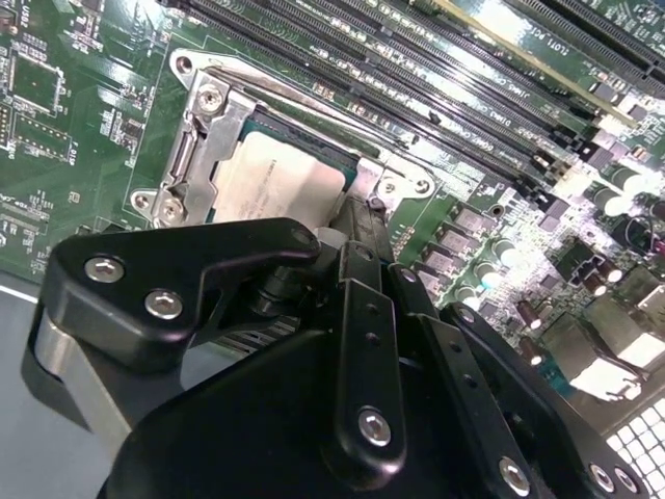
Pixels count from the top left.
[request] Guess how far the point at [541, 236] is from the lens. Round it. Tell me briefly.
[reply] I'd estimate 17 cm.
[request] How far does the camera sit from the point at [538, 301]? Round it. Tell me briefly.
[reply] About 18 cm.
[request] What depth would a depth sensor at the camera report for the point at [242, 133]? Round it. Tell me briefly.
[reply] It's roughly 14 cm from the lens.
